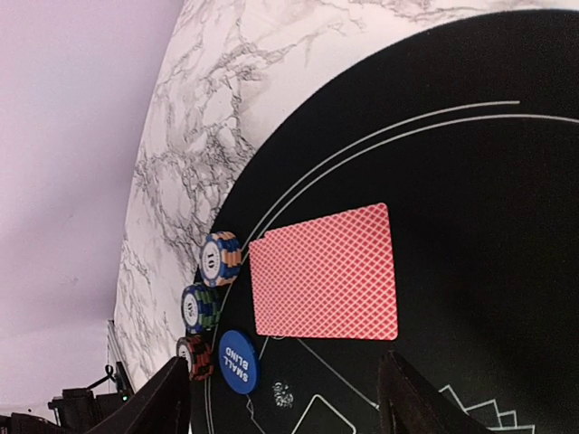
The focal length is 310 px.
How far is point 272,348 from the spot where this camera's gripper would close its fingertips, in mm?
98

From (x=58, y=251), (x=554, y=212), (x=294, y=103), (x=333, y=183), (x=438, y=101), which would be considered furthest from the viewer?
(x=58, y=251)

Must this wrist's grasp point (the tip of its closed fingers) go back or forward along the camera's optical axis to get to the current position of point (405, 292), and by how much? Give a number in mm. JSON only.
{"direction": "forward", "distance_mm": 32}

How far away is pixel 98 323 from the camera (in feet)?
1.955

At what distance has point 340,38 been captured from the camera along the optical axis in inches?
6.72

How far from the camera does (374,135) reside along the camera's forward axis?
146 mm

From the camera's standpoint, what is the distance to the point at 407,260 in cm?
12.7

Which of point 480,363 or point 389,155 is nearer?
point 480,363

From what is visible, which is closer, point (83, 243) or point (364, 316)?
point (364, 316)

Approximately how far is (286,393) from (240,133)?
0.193m

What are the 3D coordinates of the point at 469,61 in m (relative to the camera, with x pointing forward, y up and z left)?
(0.109, 0.068, -0.083)

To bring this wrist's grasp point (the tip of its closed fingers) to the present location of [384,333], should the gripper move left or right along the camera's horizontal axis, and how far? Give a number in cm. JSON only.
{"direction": "right", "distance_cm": 4.6}

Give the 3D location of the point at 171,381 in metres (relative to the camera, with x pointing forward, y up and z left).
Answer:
(0.078, -0.048, 0.032)

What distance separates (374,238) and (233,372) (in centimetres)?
14.8

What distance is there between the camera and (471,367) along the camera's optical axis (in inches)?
3.86

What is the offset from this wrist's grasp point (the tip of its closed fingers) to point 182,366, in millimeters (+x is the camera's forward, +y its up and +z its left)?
(-5, 3, 33)

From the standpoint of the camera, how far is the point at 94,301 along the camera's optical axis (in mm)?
576

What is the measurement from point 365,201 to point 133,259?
1.362 ft

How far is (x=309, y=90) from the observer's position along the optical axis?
18.7cm

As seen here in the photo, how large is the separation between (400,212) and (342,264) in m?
0.040

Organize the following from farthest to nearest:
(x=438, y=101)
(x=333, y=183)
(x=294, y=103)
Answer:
(x=294, y=103) > (x=333, y=183) > (x=438, y=101)

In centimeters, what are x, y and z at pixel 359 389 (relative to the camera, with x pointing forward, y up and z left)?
(13.6, -8.7, -3.9)

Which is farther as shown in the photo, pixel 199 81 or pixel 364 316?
pixel 199 81

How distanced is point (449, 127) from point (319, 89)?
8.6 cm

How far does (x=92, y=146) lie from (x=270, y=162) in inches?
17.31

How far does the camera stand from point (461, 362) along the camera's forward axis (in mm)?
102

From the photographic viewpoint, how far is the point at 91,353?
0.605 meters
